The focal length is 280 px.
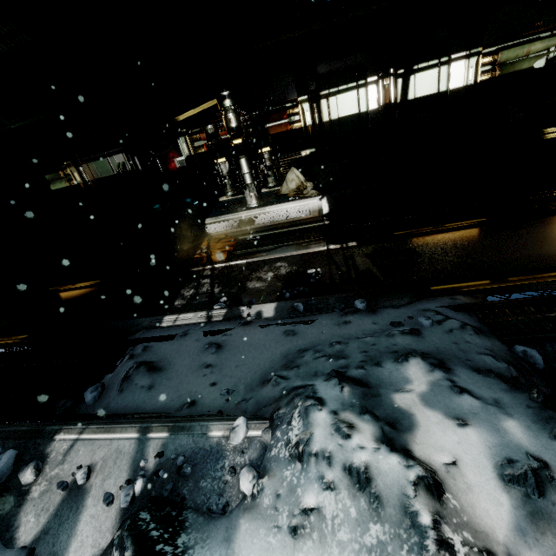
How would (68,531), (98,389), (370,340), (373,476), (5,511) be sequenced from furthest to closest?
(98,389), (370,340), (5,511), (68,531), (373,476)

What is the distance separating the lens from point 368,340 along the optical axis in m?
2.43

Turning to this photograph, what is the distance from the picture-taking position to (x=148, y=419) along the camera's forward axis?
6.83ft

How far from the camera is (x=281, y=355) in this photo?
2678 mm

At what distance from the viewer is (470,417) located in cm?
135

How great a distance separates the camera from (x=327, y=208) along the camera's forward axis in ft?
20.2

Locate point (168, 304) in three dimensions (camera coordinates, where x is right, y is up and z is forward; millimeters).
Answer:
(-1708, -412, 4320)

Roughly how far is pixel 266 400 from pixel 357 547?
104cm

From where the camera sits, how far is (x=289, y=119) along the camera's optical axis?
7355 mm

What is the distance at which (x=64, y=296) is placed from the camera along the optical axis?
5.63 meters

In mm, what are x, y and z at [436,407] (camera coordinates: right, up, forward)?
(832, -677, 1459)

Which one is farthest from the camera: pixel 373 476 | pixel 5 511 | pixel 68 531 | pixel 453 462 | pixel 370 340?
pixel 370 340

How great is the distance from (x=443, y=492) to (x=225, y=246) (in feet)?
17.1

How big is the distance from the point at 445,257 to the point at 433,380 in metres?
2.59

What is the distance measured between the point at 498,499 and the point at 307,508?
746mm

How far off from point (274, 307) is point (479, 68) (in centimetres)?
734

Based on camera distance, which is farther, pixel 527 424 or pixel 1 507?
pixel 1 507

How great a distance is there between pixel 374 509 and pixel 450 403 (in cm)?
70

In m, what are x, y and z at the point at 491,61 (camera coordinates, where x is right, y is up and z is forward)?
(4.73, 4.81, 6.17)

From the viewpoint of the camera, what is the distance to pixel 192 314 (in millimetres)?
3818

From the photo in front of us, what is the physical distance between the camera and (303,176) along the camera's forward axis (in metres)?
7.17

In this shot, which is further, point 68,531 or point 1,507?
point 1,507

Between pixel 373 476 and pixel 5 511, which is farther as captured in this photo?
pixel 5 511
